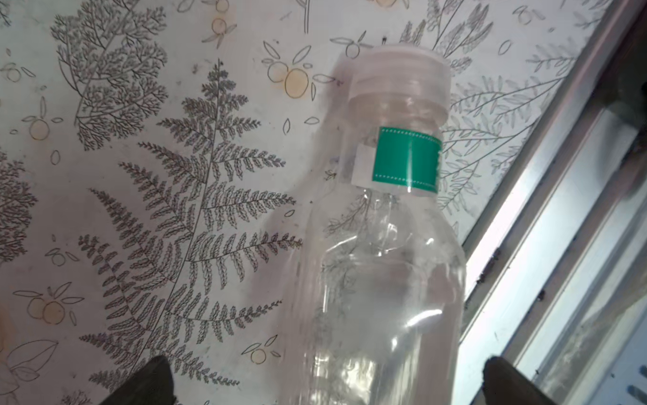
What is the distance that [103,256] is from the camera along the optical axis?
15.7 cm

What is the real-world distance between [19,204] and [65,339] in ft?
0.211

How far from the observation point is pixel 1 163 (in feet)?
0.503

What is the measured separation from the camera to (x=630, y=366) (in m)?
0.159

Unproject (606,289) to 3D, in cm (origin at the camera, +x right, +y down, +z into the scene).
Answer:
(14.1, 4.0, 15.7)

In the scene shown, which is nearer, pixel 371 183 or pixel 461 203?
pixel 371 183

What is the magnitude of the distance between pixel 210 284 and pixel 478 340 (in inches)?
5.36

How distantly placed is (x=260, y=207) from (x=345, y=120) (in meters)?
0.057

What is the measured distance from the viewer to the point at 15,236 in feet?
0.512

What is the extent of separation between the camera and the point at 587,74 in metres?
0.151

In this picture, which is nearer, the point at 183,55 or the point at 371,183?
the point at 371,183

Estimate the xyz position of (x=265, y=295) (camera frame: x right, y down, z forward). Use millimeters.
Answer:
(-29, 42, 159)

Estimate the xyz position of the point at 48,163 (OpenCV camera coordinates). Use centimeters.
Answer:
(-13.0, -1.8, 15.3)

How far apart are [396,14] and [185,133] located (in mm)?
113

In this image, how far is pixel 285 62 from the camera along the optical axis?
0.150 metres

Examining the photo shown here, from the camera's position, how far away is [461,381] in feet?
0.535

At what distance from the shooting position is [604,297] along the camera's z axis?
6.20 inches

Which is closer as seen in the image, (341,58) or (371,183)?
(371,183)

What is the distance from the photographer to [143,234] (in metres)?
0.156

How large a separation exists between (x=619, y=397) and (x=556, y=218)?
90 mm

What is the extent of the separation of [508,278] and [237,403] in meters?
0.146
